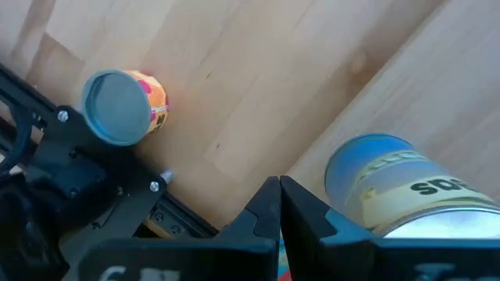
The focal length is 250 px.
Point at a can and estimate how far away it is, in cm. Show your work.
Position in the image: (123, 96)
Edges: (125, 71), (125, 145)
Apparent size = 145 - 71 = 74 px
Physical size ≈ 6.4 cm
Depth = focal length * physical size / apparent size = 250 * 6.4 / 74 = 21.6 cm
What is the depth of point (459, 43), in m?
0.151
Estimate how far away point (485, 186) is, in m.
0.170
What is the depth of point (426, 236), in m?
0.081
